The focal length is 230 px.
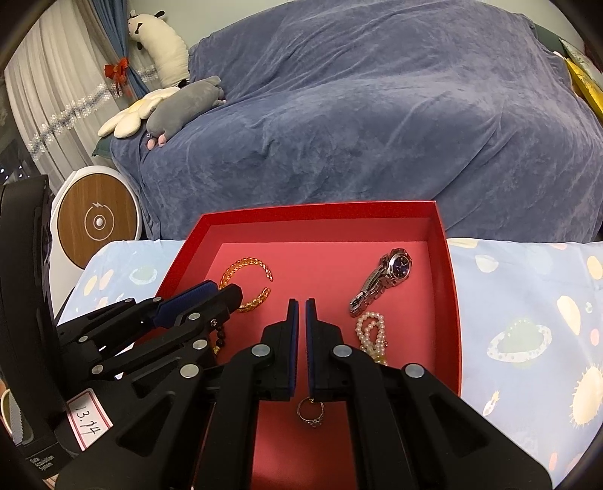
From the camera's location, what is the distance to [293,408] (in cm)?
13.9

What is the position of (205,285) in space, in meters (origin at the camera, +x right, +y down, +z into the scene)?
(-0.071, 0.030, 0.159)

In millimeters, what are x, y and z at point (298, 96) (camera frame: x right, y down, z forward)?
(-12, -505, 677)

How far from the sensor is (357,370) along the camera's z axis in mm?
68

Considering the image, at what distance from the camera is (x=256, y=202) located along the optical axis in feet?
2.61

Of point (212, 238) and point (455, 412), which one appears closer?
point (455, 412)

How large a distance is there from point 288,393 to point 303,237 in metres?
0.18

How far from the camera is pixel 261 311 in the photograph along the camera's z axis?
7.99 inches

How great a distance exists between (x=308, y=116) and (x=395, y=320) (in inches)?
22.93

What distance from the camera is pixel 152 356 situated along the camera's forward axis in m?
0.08

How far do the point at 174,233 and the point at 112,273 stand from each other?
2.444ft

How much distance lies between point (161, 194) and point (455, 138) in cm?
112.3

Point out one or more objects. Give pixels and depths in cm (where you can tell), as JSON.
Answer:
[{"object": "stone ring", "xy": [312, 413]}, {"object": "pearl bracelet", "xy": [371, 332]}, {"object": "silver watch", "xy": [392, 268], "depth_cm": 17.5}, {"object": "pale blue tablecloth", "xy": [528, 302]}]

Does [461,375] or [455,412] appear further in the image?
[461,375]

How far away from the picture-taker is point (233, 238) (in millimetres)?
262

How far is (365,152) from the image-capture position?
22.25 inches

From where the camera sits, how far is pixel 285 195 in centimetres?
73.7

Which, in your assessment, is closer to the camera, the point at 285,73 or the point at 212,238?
the point at 212,238
